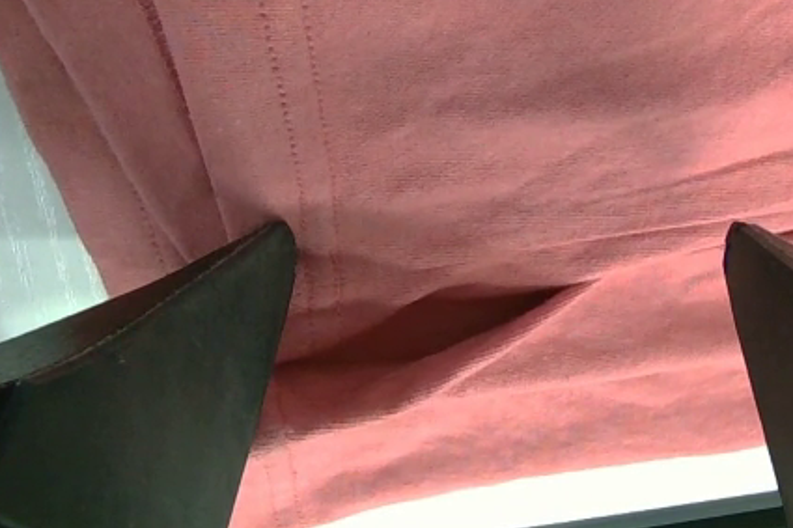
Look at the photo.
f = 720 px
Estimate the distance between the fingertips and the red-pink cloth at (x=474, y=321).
About 2.1 cm.

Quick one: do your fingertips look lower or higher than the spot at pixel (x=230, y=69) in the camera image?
Lower.

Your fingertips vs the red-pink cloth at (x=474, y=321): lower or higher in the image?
Higher.

